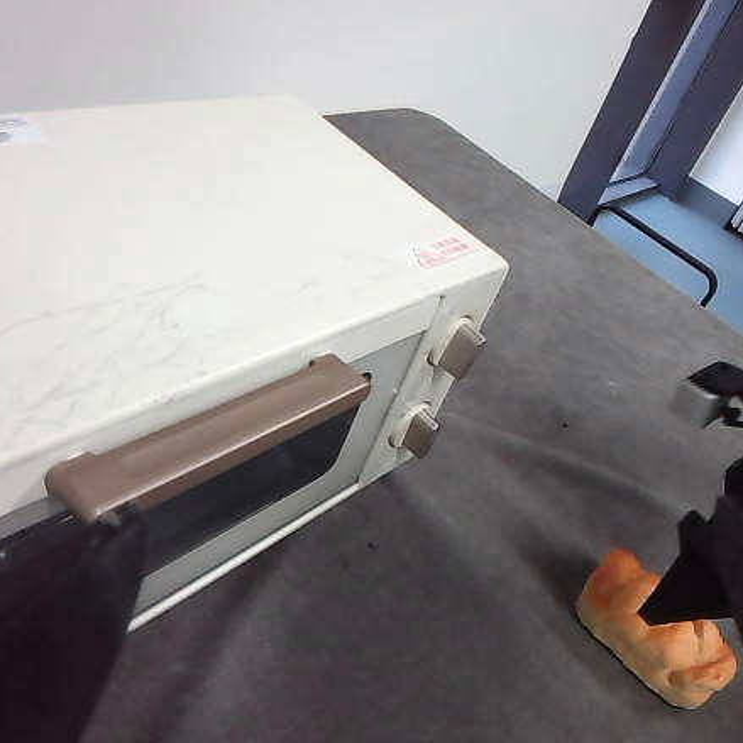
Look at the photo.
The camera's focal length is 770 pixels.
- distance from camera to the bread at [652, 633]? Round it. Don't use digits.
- forty-nine centimetres
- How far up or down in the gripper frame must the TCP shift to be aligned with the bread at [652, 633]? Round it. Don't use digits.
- twenty-eight centimetres down
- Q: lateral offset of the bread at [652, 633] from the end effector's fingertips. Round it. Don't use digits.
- fourteen centimetres to the right
